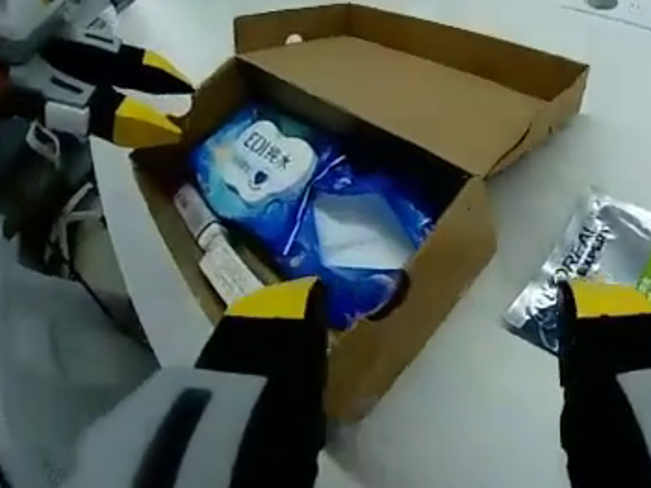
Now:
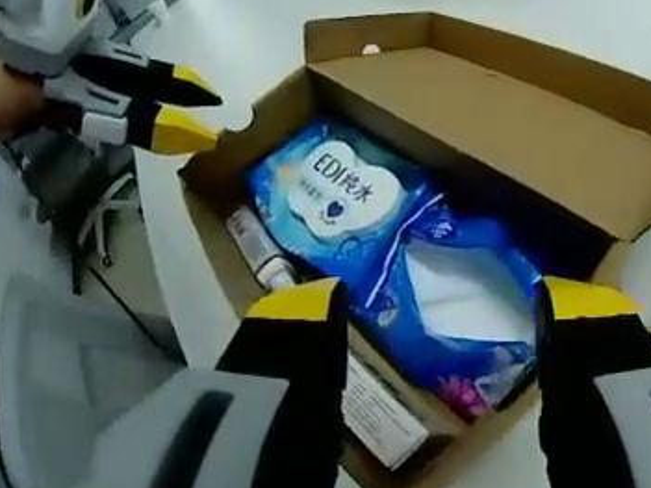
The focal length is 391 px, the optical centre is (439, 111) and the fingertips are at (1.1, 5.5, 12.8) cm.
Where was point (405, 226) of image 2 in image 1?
[313, 183]
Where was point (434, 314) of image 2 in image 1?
[336, 255]
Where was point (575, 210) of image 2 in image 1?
[444, 157]
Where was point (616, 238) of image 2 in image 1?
[471, 175]
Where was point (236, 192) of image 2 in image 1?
[181, 171]
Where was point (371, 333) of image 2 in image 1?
[285, 273]
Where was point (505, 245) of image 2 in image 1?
[391, 192]
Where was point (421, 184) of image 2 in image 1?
[328, 148]
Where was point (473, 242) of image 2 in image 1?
[364, 190]
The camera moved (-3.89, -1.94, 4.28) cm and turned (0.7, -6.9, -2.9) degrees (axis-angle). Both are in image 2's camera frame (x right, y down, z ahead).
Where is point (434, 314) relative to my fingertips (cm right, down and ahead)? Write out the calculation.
Same point in image 1: (336, 255)
Lens distortion: too large to triangulate
Depth ≈ 19.5 cm
Right of the camera ≈ -0.2 cm
Down from the camera ≈ 11.2 cm
Offset = (right, down, depth) - fingertips = (-0.2, 11.2, 19.5) - (1.1, 5.5, 12.8) = (-1.3, 5.7, 6.7) cm
Between the fingers? no
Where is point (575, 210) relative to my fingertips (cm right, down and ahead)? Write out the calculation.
Same point in image 1: (444, 157)
Lens distortion: too large to triangulate
Depth ≈ 16.9 cm
Right of the camera ≈ 6.3 cm
Down from the camera ≈ 4.6 cm
Offset = (right, down, depth) - fingertips = (6.3, 4.6, 16.9) - (1.1, 5.5, 12.8) = (5.2, -0.9, 4.1) cm
Between the fingers? no
